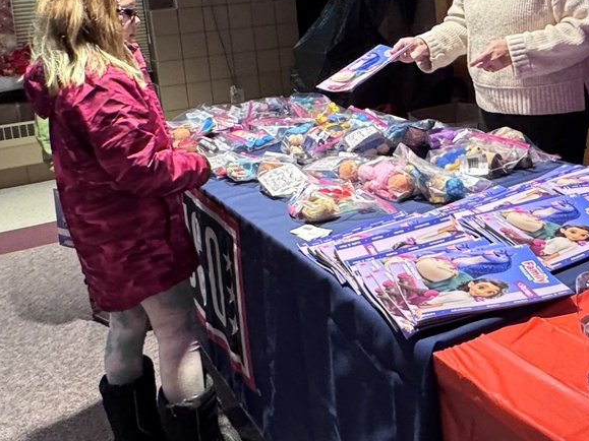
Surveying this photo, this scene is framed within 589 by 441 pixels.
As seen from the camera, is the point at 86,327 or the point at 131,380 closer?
the point at 131,380

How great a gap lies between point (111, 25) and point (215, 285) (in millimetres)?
812

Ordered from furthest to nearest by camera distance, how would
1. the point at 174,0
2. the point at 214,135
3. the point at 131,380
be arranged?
the point at 174,0 > the point at 214,135 > the point at 131,380

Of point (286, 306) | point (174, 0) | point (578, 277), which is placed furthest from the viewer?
point (174, 0)

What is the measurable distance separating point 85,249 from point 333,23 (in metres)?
3.13

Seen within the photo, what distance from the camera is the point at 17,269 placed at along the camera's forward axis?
3.91 m

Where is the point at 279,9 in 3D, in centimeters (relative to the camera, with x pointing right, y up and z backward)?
(-12, 165, -600)

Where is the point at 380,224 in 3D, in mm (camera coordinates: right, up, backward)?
(179, -7, -1595)

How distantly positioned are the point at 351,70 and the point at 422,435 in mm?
1280

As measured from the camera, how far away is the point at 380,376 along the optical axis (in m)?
1.30

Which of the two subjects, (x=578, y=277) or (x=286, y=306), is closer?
(x=578, y=277)

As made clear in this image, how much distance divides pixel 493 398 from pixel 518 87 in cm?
139

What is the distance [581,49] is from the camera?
2.01 m

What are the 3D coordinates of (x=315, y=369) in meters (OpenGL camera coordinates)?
(0.05, -0.30, -1.61)

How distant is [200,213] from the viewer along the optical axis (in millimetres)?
2317

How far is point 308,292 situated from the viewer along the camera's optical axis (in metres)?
1.55

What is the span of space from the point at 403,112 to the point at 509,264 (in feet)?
10.7

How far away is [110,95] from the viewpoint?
170 cm

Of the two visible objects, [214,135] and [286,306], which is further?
[214,135]

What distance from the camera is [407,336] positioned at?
3.90 feet

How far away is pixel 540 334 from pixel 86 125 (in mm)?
1052

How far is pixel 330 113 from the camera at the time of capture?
8.61ft

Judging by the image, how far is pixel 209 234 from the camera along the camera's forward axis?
2247mm
